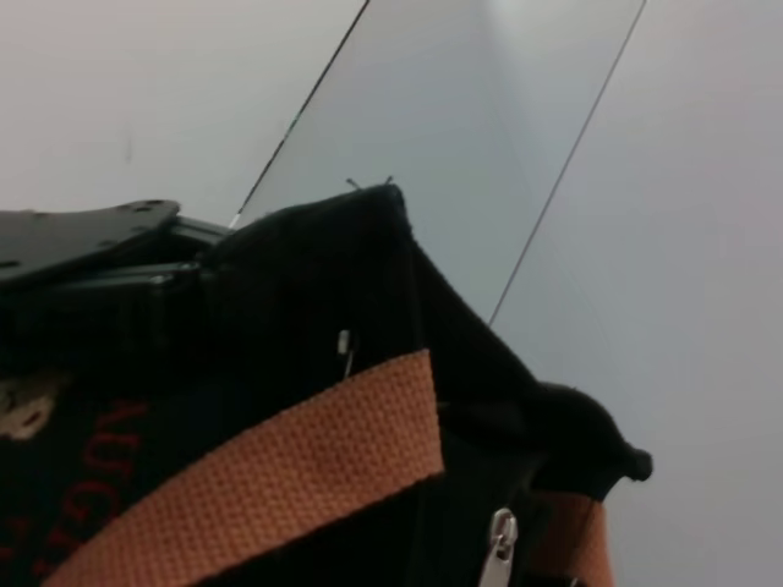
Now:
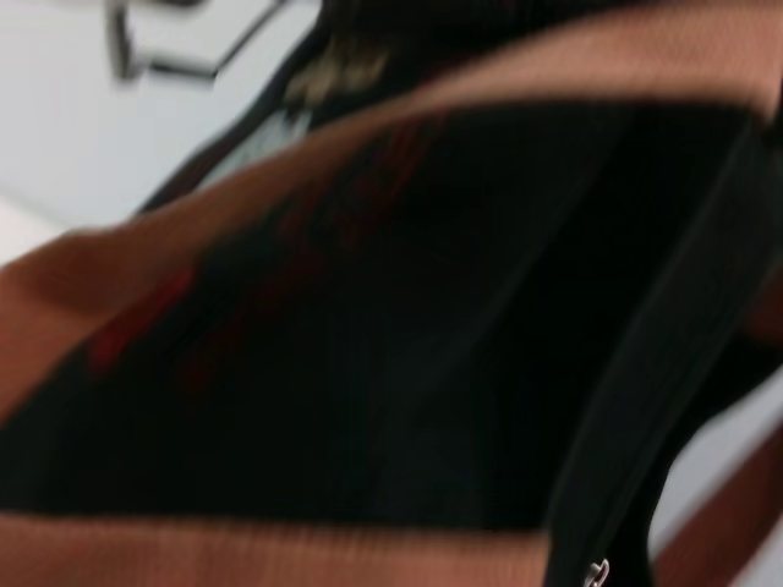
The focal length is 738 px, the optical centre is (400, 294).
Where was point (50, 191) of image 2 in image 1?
out of view
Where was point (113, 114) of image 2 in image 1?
out of view
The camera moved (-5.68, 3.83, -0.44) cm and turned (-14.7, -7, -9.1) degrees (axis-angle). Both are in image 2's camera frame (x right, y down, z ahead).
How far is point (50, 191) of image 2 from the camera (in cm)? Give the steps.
Match in image 1: out of view, so can't triangulate
Estimated depth ≈ 34.2 cm
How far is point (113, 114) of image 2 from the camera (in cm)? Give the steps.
Match in image 1: out of view, so can't triangulate
Estimated depth ≈ 34.6 cm
